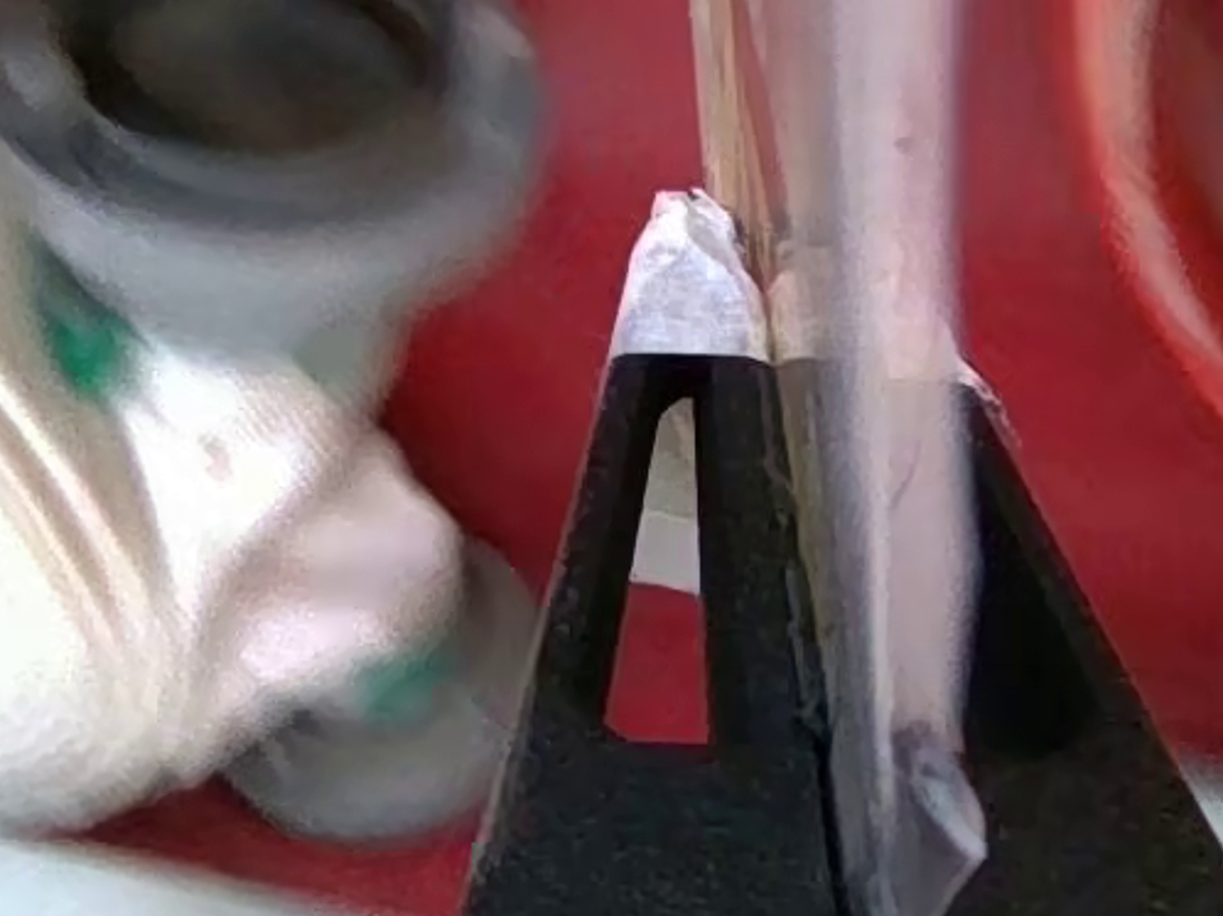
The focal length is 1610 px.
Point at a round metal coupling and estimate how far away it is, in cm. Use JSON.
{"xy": [251, 69], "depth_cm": 30.6}
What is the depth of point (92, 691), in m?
0.365
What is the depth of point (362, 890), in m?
0.427
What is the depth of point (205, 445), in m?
0.328
